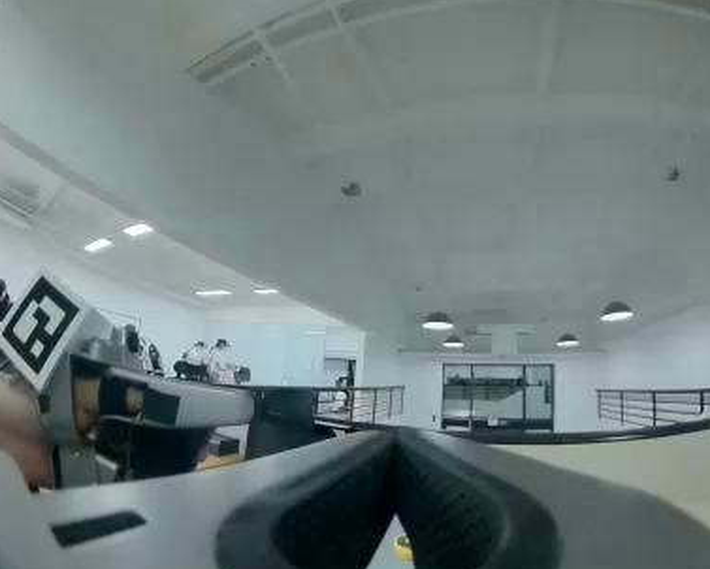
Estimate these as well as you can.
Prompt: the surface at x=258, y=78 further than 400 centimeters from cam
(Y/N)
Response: N

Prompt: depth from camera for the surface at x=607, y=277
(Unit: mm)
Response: 4435

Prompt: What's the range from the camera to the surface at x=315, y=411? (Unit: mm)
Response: 1192

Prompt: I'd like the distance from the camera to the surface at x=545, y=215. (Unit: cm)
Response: 341.4

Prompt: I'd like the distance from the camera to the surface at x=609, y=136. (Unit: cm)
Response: 201.0

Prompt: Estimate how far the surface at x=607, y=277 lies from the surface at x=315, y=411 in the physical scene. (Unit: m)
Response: 6.255

